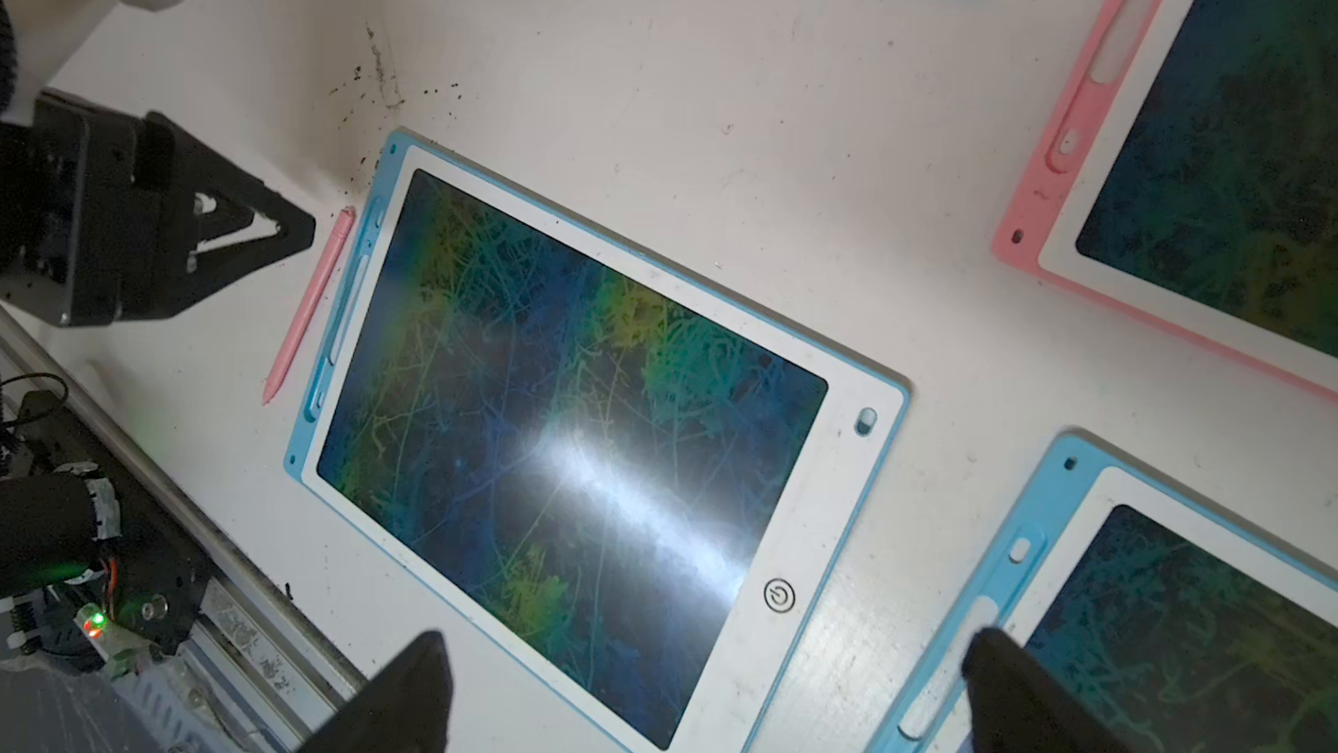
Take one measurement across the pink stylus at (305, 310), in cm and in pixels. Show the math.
Physical size ≈ 12.5 cm
Endpoints: (264, 404), (352, 206)
Size in pixels = √((352 - 264)² + (404 - 206)²) = 217 px
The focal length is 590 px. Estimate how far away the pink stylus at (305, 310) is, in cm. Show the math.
Depth = focal length × physical size / size in pixels = 590 × 12.5 / 217 = 34.0 cm
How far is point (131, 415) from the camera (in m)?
0.392
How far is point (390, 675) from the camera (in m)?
0.084
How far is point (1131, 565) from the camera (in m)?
0.200
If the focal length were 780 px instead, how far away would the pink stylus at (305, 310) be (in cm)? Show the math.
Depth = focal length × physical size / size in pixels = 780 × 12.5 / 217 = 44.9 cm
